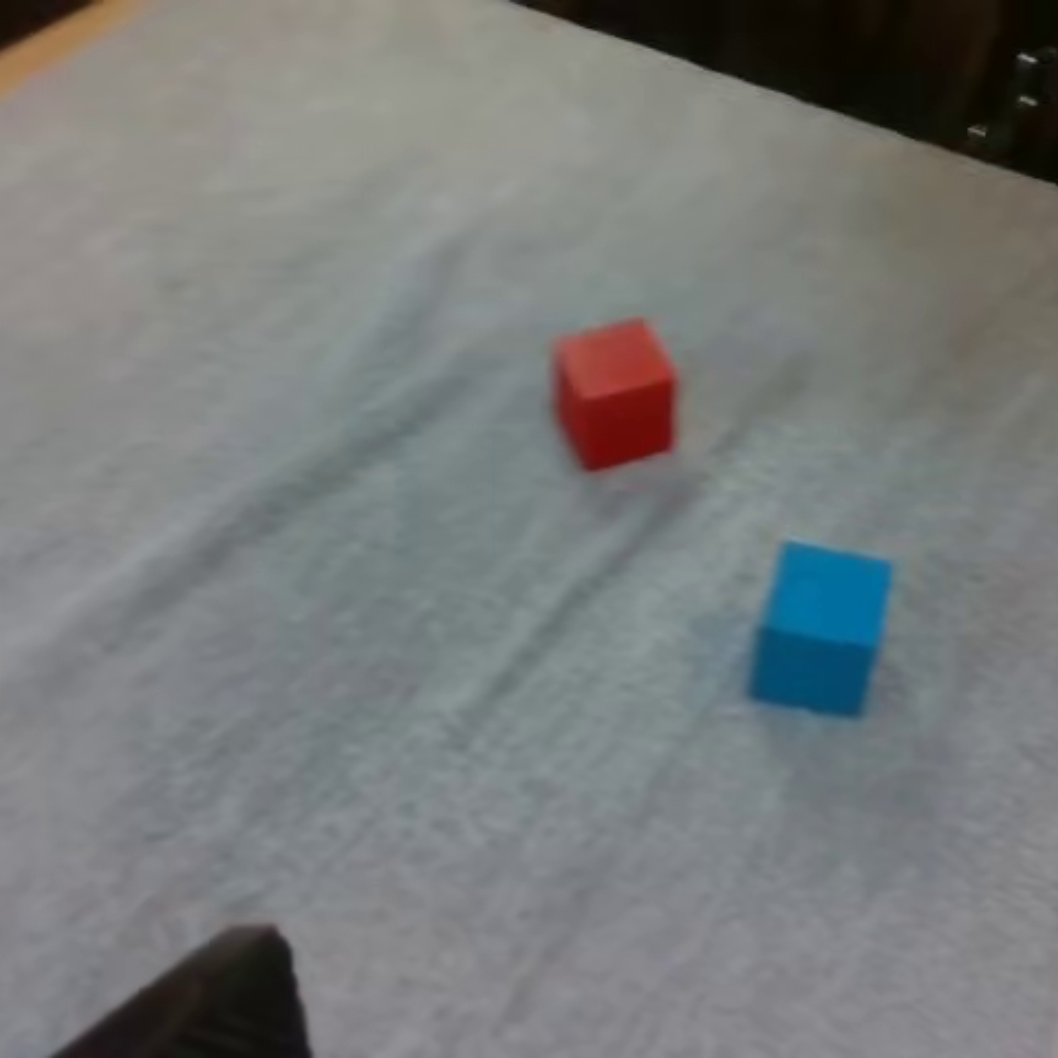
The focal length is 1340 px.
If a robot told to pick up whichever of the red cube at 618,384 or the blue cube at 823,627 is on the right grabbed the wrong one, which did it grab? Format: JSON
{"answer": "the red cube"}
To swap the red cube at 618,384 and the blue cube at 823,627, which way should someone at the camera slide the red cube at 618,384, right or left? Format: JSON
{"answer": "right"}
